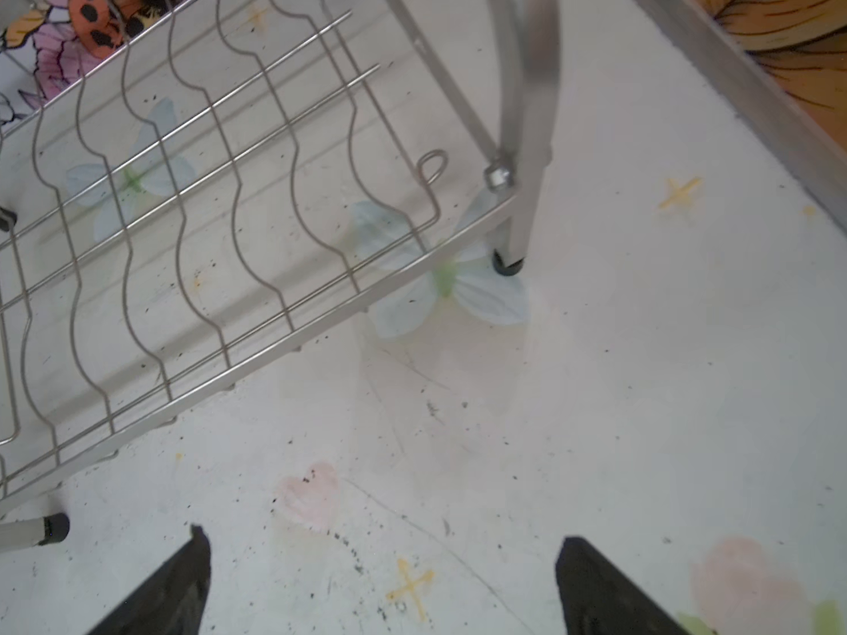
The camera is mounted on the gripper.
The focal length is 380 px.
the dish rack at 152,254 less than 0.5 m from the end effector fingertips Yes
